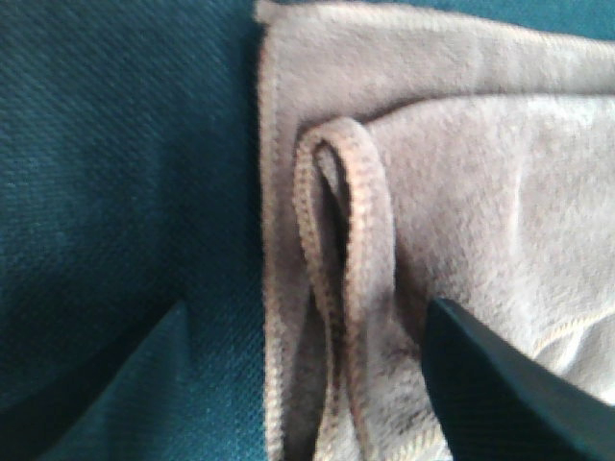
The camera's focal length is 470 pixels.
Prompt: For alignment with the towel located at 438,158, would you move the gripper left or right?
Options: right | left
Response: right

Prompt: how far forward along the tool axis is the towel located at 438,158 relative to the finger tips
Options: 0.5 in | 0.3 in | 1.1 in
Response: 1.1 in

